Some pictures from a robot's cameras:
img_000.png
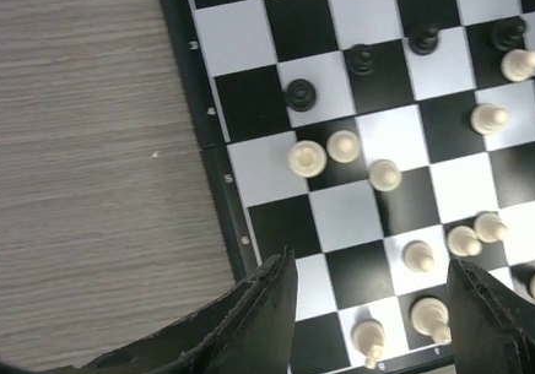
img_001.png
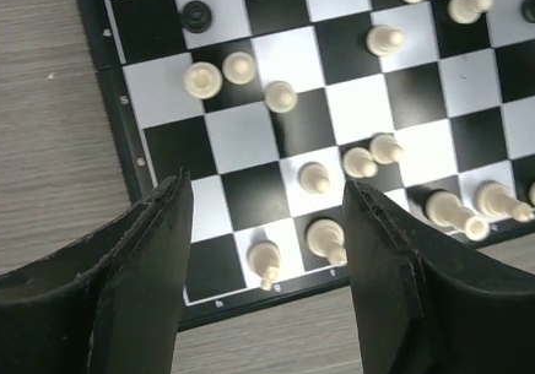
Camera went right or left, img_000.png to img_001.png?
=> right
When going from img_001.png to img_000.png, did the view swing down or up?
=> up
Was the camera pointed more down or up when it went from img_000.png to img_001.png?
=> down
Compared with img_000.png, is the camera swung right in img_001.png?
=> yes
